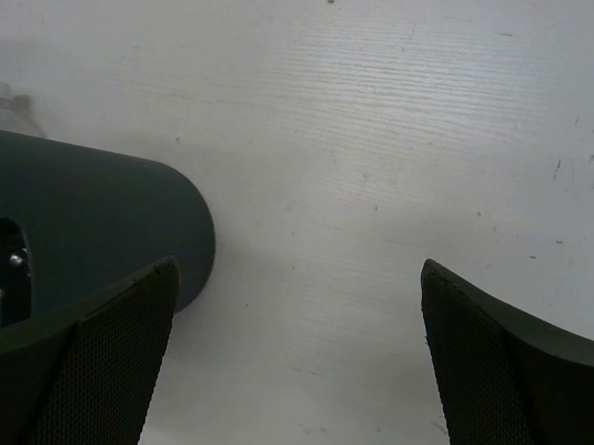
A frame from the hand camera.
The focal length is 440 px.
distance from the surface at 225,121 to the surface at 252,381 is roughly 24.5 centimeters
In camera coordinates, the surface at 252,381 has a depth of 41.3 centimeters.
The distance from the camera to the surface at 129,119 is 43.8 centimeters.
Along the camera's viewing axis, the surface at 225,121 is 40.4 centimeters out.
